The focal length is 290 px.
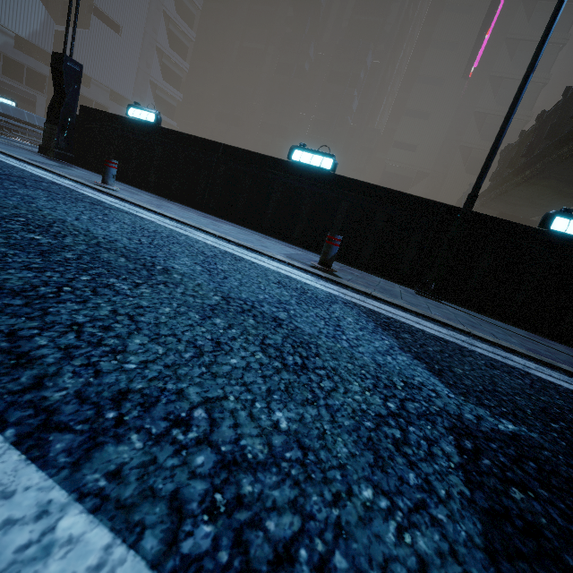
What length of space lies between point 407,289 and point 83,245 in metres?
5.71

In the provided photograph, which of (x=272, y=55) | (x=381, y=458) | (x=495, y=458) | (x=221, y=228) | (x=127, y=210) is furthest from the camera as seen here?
(x=272, y=55)

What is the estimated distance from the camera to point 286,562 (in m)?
0.54

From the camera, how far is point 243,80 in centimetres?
6619

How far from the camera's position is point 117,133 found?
9211mm

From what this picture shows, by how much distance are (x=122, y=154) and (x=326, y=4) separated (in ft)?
239

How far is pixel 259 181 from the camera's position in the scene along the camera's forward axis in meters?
7.69

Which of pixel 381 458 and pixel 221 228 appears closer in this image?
pixel 381 458

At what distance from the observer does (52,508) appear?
51 cm

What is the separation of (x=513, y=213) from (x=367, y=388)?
1423 inches

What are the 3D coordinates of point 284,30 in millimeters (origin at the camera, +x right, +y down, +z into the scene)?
(-490, -55929, 62688)

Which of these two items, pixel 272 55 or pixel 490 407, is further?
pixel 272 55

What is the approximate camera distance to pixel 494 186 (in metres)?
25.2

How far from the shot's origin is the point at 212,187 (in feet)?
26.9

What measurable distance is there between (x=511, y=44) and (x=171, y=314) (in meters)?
75.6

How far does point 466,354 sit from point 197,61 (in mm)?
87516

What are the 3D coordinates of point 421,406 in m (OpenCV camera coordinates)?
(0.61, 0.55, 1.30)

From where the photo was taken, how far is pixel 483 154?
52938mm

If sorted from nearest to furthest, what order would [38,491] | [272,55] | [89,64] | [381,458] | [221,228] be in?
[38,491] → [381,458] → [221,228] → [89,64] → [272,55]

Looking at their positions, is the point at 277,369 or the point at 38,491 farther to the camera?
the point at 277,369

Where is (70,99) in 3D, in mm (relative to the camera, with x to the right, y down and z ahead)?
(-6757, -5834, 8953)

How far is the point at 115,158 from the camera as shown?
368 inches

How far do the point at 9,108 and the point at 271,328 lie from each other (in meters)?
31.6
